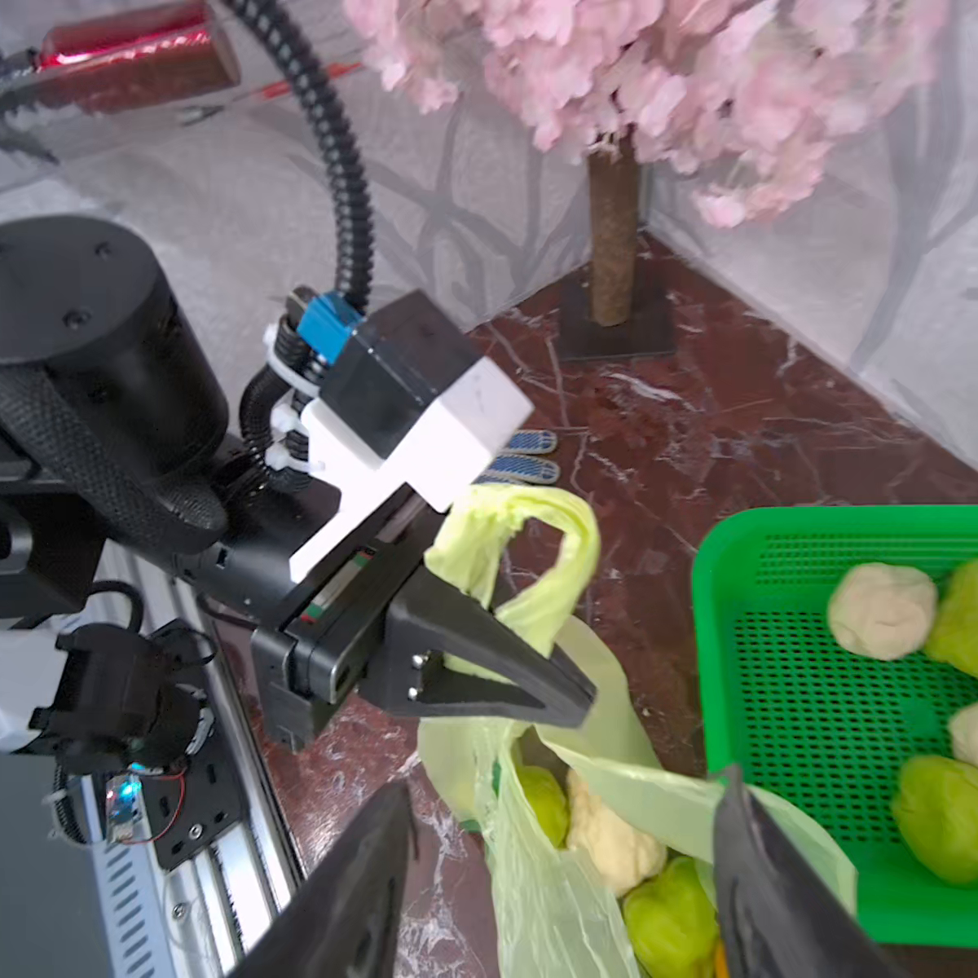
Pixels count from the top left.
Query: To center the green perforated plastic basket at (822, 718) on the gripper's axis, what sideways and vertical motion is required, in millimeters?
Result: Right: 219 millimeters, down: 274 millimeters
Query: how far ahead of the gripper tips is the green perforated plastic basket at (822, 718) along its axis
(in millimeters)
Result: 271 millimeters
